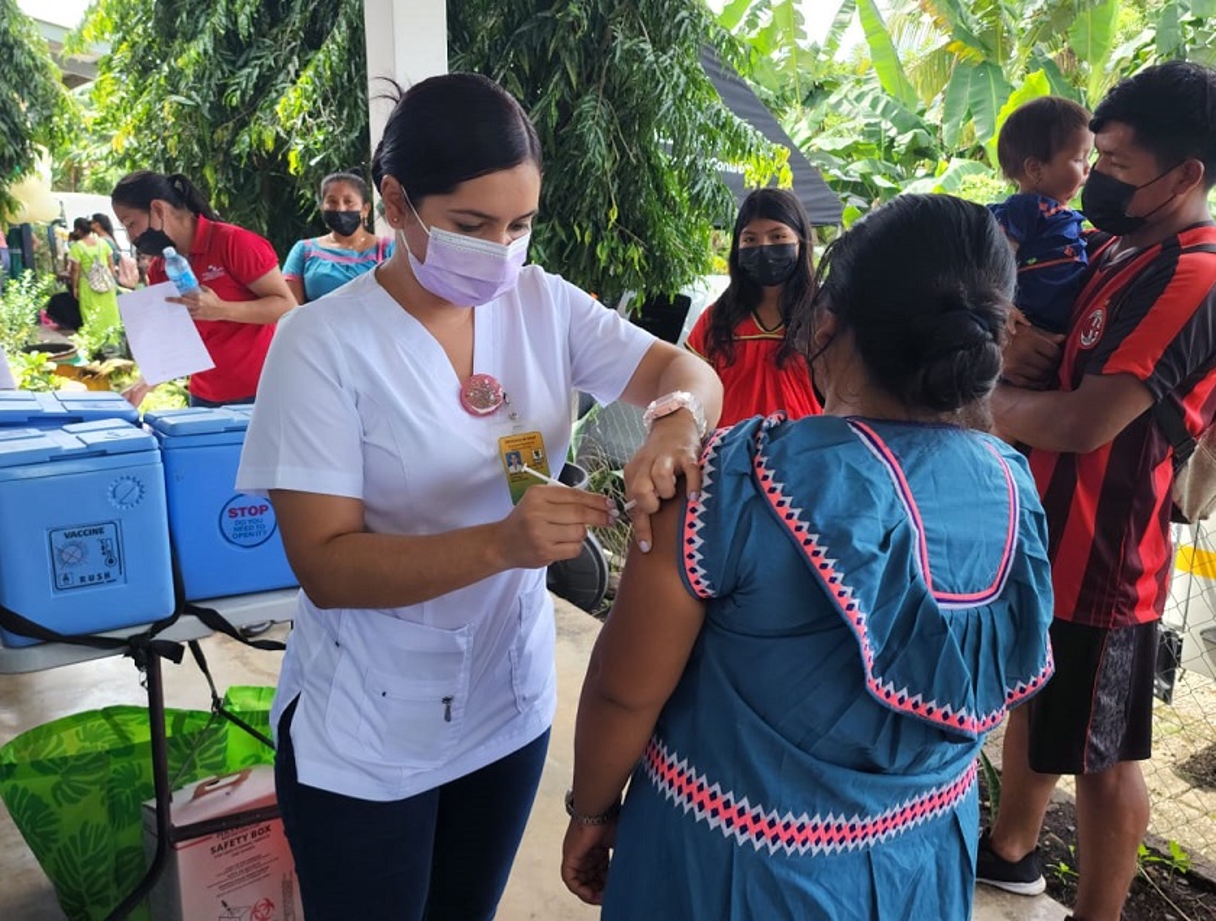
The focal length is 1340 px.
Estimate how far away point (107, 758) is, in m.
2.15
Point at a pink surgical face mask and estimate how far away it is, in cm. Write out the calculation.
Pixel: (466, 265)
Opposite edges: (407, 254), (518, 272)
Span in the image = √((518 − 407)² + (272 − 254)²) = 112 px
Actual span ≈ 13.3 cm
Distance from the camera = focal length × actual span ÷ span in the image = 1340 × 13.3 ÷ 112 = 159.1 cm
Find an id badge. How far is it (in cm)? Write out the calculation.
Pixel: (520, 459)
Opposite edges: (517, 504), (524, 432)
Span in the image = √((524 − 517)² + (504 − 432)²) = 72 px
Actual span ≈ 8.6 cm
Distance from the camera = focal length × actual span ÷ span in the image = 1340 × 8.6 ÷ 72 = 160.1 cm
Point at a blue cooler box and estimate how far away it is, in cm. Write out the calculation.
Pixel: (216, 507)
Opposite edges: (186, 410), (243, 593)
Span in the image = √((243 − 186)² + (593 − 410)²) = 192 px
Actual span ≈ 28.7 cm
Distance from the camera = focal length × actual span ÷ span in the image = 1340 × 28.7 ÷ 192 = 200.3 cm
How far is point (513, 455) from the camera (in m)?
1.57
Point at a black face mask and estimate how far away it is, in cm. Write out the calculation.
Pixel: (1115, 203)
Opposite edges: (1082, 197), (1163, 207)
Span in the image = √((1163 − 1082)² + (207 − 197)²) = 82 px
Actual span ≈ 12.8 cm
Distance from the camera = focal length × actual span ÷ span in the image = 1340 × 12.8 ÷ 82 = 209.2 cm
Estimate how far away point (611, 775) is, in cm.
147.6
